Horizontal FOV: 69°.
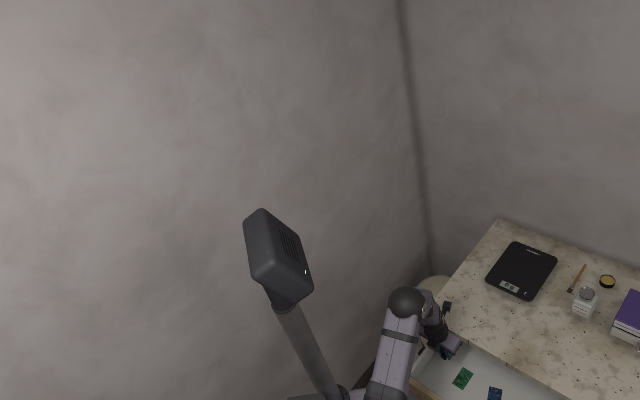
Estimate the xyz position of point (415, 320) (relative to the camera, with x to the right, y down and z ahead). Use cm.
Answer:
(21.3, 26.9, 103.8)

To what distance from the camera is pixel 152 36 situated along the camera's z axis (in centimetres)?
96.7

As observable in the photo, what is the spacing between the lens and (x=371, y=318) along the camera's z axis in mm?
2118

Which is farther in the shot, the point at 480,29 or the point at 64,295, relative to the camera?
the point at 480,29

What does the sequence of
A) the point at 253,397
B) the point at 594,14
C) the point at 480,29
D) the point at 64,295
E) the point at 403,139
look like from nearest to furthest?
the point at 64,295
the point at 594,14
the point at 480,29
the point at 253,397
the point at 403,139

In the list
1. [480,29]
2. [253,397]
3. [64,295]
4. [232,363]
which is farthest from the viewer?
[253,397]

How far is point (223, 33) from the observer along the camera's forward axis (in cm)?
108.4

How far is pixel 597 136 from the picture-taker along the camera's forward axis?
133.5cm

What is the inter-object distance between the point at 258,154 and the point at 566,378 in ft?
3.60

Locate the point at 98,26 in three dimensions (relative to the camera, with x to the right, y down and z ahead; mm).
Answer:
(-423, -331, 887)

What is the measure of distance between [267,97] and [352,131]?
0.40 m

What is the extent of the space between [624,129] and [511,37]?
397 mm

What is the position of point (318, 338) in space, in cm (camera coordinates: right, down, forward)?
(-0.6, 55.0, 184.4)

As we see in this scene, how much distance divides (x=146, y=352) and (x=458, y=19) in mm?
1306

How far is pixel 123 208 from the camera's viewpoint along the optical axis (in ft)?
3.45

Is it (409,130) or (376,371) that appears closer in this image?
(376,371)

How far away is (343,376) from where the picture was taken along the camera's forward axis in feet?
6.93

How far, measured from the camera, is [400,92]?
5.516 feet

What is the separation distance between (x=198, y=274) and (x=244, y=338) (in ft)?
1.15

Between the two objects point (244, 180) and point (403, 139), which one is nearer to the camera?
point (244, 180)

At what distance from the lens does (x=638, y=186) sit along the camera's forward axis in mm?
1347

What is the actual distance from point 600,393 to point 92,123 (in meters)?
1.47

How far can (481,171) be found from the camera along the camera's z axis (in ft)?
5.70
